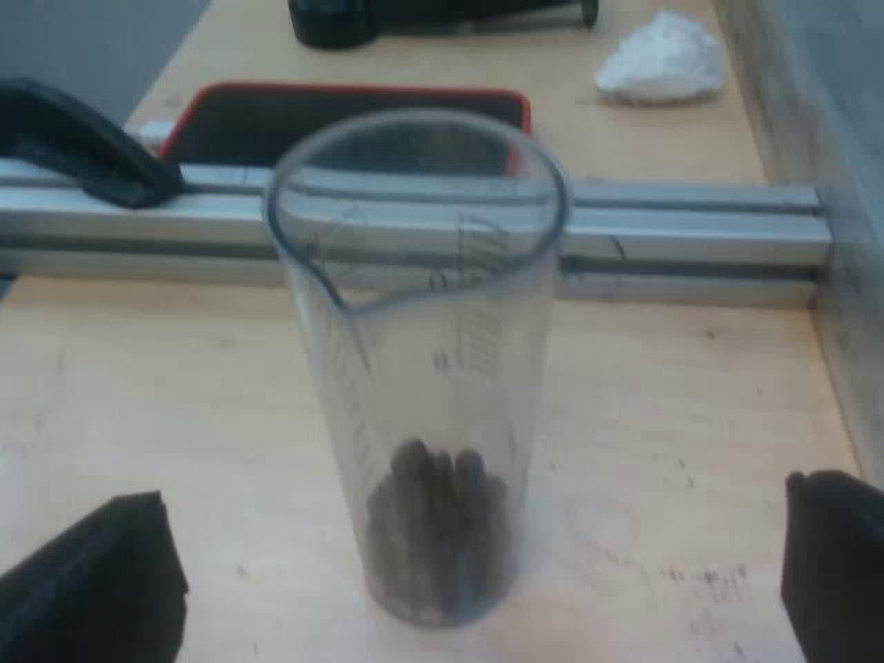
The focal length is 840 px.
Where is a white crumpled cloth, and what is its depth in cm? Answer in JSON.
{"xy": [663, 62], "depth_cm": 36.4}
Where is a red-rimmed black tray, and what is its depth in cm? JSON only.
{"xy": [263, 122], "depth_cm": 34.8}
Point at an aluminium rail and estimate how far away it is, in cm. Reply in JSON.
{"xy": [691, 228], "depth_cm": 27.4}
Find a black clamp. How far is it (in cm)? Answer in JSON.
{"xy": [69, 138], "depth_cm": 28.3}
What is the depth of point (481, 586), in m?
0.204
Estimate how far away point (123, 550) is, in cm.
10.4
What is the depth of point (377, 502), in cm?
17.8
